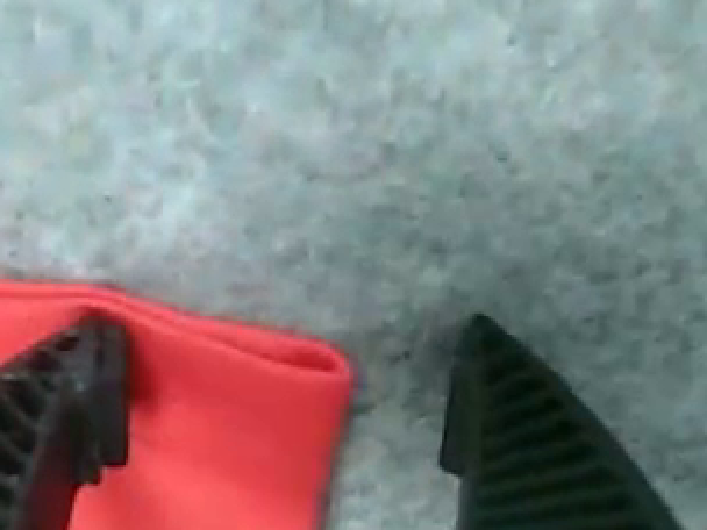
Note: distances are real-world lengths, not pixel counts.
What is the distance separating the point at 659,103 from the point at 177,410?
2.39 inches

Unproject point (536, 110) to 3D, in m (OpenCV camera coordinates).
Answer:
(0.018, -0.016, 0.112)

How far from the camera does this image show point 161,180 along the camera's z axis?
11.0cm

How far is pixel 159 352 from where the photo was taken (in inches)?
4.56

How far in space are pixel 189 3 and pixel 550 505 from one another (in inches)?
2.27

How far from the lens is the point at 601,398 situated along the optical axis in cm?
12.9

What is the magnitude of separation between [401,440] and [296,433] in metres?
0.015

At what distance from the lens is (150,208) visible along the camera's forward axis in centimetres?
11.1

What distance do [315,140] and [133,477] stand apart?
1.82 inches

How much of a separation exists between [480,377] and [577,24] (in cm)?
3.7

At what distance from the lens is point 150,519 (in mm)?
126

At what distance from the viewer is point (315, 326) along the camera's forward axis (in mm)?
120

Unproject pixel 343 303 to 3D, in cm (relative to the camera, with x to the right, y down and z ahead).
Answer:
(-0.1, 0.4, 11.9)

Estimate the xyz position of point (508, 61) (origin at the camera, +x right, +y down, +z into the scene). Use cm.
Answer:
(1.5, -2.0, 10.9)

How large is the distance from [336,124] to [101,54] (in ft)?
0.083

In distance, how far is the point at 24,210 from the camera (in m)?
0.109

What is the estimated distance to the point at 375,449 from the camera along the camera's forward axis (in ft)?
0.421

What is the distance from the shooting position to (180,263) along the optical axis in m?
0.115
